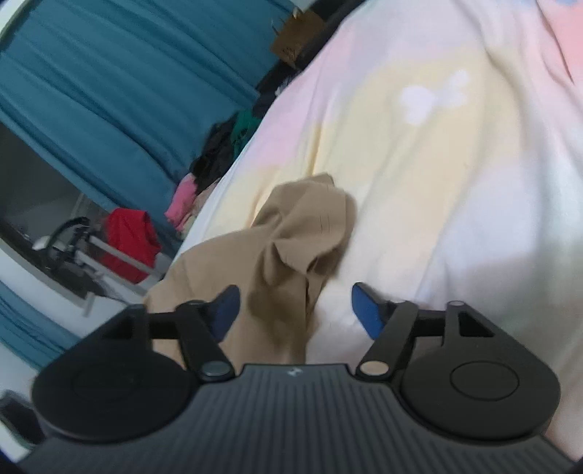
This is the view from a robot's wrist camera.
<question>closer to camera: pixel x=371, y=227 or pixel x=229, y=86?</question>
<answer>pixel x=371, y=227</answer>
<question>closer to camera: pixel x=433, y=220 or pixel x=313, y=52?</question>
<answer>pixel x=433, y=220</answer>
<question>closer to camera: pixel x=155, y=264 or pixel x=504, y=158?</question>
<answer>pixel x=504, y=158</answer>
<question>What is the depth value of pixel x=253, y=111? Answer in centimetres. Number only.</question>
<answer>104.1</answer>
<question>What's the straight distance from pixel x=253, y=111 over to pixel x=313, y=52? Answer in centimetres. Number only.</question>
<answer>36.5</answer>
